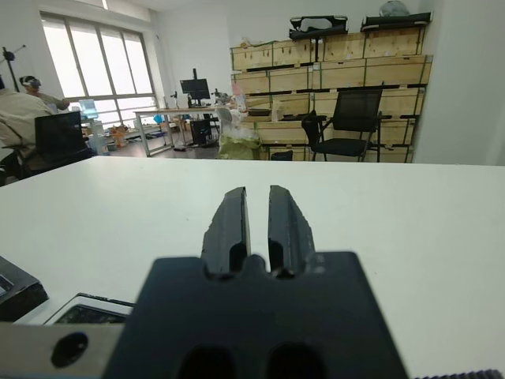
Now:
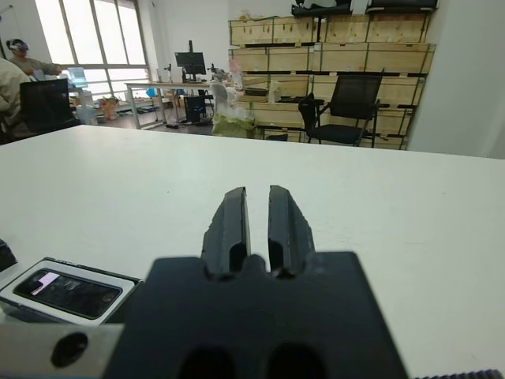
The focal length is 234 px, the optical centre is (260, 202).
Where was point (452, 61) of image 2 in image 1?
[451, 70]
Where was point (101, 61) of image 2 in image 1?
[110, 93]
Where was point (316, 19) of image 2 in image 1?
[313, 40]
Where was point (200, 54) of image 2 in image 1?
[204, 80]
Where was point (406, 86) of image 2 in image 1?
[407, 97]
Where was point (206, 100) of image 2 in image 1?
[211, 123]
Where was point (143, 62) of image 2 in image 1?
[150, 91]
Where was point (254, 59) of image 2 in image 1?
[256, 82]
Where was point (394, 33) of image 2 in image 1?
[390, 48]
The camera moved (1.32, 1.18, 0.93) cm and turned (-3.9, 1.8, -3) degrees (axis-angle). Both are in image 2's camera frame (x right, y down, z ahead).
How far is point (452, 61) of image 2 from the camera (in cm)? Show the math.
In image 1: (451, 70)
Lens distortion: small
Corrected for the turn = (451, 70) rotated by (3.9, -1.8, 3) degrees = (453, 62)
Parallax in x = 453 − 452 = 1 px, too small to triangulate
Depth ≈ 200.4 cm
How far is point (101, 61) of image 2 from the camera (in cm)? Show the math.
In image 1: (110, 93)
Lens distortion: small
Corrected for the turn = (110, 93) rotated by (3.9, -1.8, 3) degrees = (100, 62)
Parallax in x = 100 − 101 = -1 px, too small to triangulate
Depth ≈ 407.9 cm
